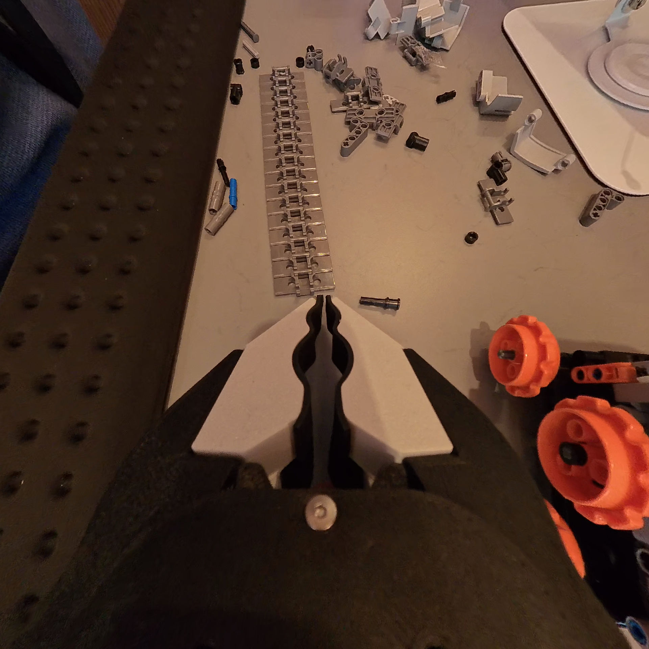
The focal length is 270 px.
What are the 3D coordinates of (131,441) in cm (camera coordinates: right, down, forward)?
(-9.3, 5.7, 13.2)

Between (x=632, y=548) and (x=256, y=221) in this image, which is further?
(x=256, y=221)

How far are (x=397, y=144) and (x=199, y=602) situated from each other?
0.262 metres

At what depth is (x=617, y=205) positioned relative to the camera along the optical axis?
0.621ft

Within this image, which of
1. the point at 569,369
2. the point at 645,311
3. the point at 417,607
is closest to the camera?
the point at 417,607

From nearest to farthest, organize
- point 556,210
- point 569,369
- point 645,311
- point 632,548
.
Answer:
point 632,548 → point 569,369 → point 645,311 → point 556,210

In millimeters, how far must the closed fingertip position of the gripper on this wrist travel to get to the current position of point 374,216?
80

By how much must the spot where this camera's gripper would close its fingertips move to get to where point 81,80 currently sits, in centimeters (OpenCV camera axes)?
(-18.6, -17.2, 5.6)

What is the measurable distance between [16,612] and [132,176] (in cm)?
21.8

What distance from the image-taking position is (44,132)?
177mm

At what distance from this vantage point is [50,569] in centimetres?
11.1

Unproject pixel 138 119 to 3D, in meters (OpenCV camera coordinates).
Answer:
(-0.130, -0.143, 0.190)

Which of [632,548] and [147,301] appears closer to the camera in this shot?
[632,548]

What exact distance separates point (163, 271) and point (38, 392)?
0.083 metres

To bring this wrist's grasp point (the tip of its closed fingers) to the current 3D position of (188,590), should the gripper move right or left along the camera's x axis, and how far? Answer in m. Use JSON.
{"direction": "left", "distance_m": 0.021}

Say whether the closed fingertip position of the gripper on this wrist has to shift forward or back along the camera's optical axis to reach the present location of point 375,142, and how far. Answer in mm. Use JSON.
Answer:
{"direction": "forward", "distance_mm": 61}

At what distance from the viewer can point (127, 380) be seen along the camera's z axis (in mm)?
137

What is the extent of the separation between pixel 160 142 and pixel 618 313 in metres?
0.317

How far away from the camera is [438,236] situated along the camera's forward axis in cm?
18.7

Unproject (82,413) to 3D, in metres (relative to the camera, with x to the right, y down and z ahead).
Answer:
(-0.116, 0.043, 0.130)

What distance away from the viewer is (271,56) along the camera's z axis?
0.244m

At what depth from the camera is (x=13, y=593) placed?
10.8cm

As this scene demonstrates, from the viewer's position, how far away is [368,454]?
6.9cm

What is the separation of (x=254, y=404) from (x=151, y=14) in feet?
1.124

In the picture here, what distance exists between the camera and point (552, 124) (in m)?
0.220

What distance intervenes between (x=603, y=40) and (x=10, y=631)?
0.551 metres

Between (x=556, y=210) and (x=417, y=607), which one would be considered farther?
(x=556, y=210)
